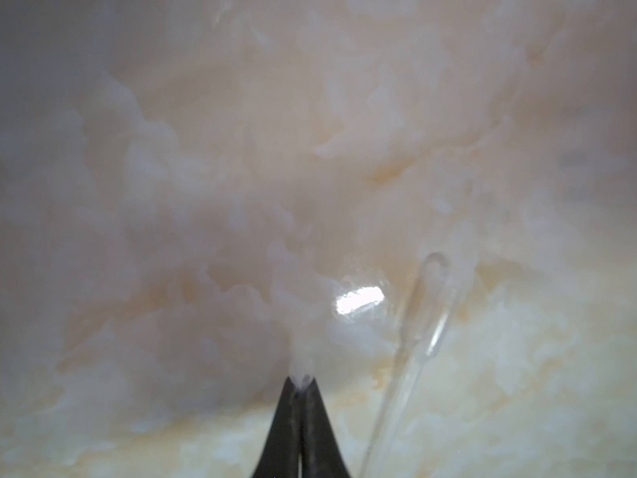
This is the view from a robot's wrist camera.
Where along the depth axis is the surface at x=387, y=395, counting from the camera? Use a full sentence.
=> The z-distance from the camera to the surface at x=387, y=395 is 0.115 m.
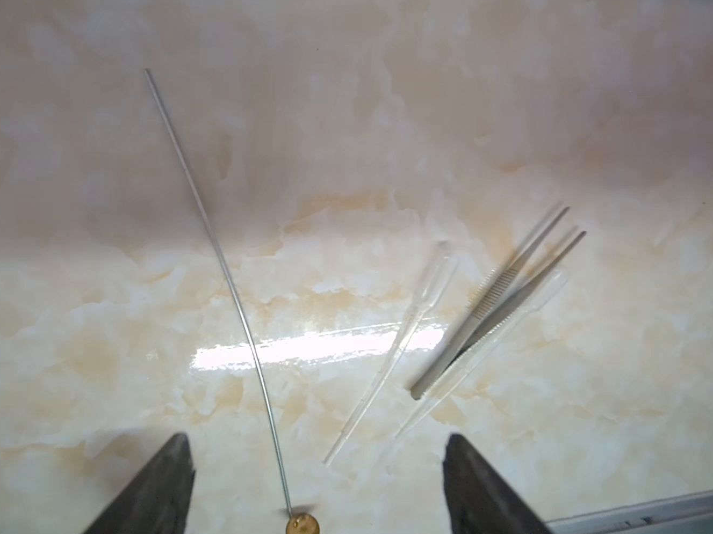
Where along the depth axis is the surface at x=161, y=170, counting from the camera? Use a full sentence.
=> The z-distance from the camera to the surface at x=161, y=170 is 0.163 m.
